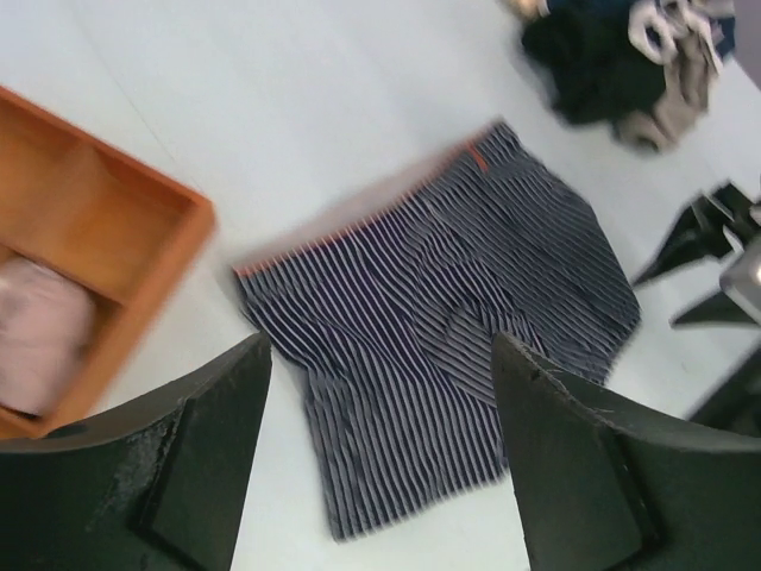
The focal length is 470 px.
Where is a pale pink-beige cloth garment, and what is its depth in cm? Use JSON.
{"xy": [45, 309], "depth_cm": 28.4}
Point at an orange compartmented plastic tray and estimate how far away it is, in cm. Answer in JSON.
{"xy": [86, 211], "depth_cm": 34.2}
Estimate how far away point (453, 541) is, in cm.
34.4
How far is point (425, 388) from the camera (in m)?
0.364
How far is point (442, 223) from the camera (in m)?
0.416
